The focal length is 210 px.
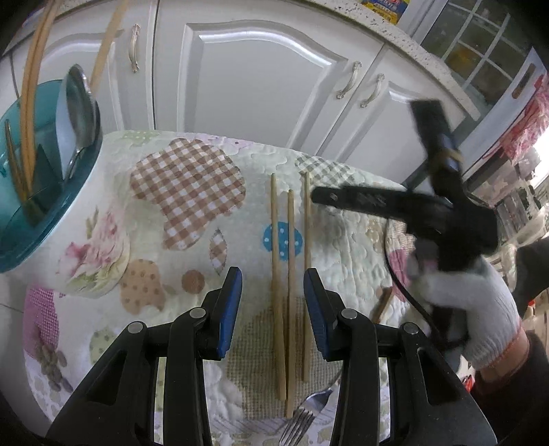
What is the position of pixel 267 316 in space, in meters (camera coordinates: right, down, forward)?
(-0.003, 0.079, 0.170)

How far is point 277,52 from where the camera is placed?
0.30m

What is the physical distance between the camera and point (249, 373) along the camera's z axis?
0.14 meters

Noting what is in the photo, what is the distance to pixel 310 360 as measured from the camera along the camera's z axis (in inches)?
6.27

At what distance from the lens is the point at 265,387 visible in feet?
0.45

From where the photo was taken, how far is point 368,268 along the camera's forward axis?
0.745 ft

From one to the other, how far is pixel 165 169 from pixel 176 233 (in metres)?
0.08

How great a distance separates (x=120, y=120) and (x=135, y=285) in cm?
44.1

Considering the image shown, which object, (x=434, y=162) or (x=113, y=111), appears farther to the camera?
(x=113, y=111)

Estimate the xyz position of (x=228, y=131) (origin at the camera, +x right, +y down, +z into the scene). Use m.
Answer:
(-0.105, -0.225, 0.470)

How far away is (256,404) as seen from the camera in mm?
127

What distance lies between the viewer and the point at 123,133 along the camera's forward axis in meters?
0.22

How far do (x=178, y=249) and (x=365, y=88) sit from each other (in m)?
0.50

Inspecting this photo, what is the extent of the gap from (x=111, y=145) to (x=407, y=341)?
0.33 m

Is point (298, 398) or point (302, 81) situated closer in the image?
point (298, 398)

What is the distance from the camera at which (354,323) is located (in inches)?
2.82

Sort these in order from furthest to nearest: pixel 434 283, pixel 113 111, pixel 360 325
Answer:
pixel 113 111, pixel 434 283, pixel 360 325
